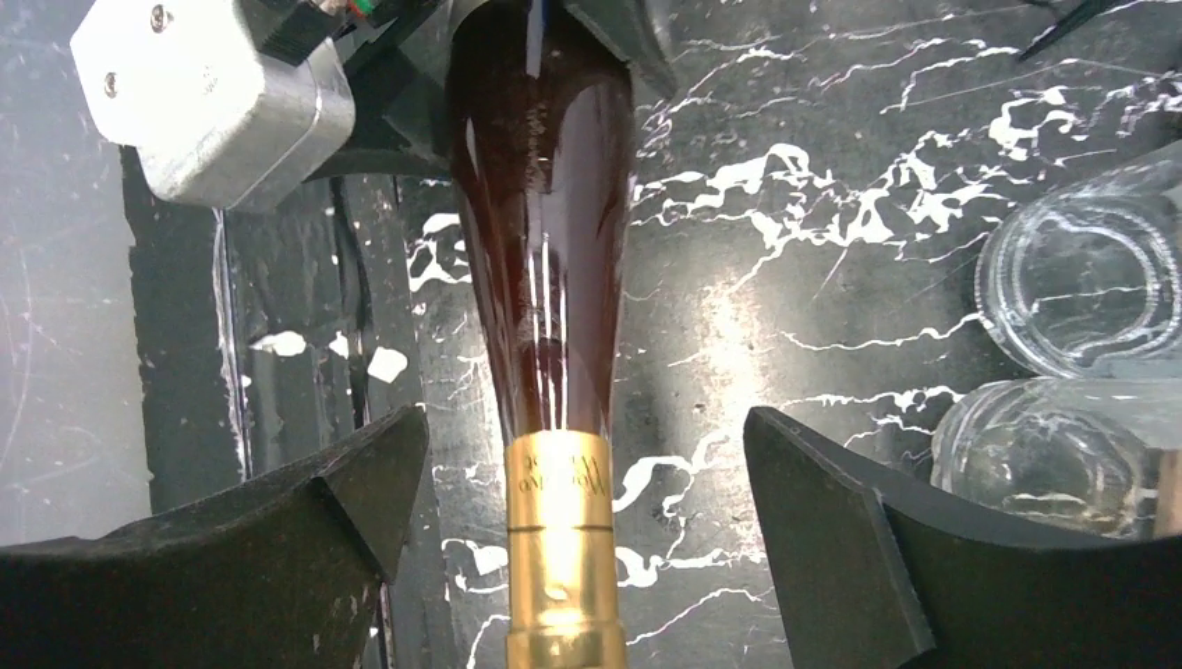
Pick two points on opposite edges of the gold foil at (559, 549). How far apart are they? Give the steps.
True size ≈ 2.6 cm
Endpoints: (510, 550), (614, 549)
Apparent size = √((614 - 510)² + (550 - 549)²) = 104 px
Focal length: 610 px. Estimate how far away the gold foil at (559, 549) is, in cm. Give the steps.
Distance from the camera = focal length × true size / apparent size = 610 × 2.6 / 104 = 15.2 cm
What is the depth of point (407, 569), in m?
0.318
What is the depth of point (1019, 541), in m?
0.063
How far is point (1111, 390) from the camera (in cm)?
24.6
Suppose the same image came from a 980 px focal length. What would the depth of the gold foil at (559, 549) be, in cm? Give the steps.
Distance from the camera = focal length × true size / apparent size = 980 × 2.6 / 104 = 24.5 cm
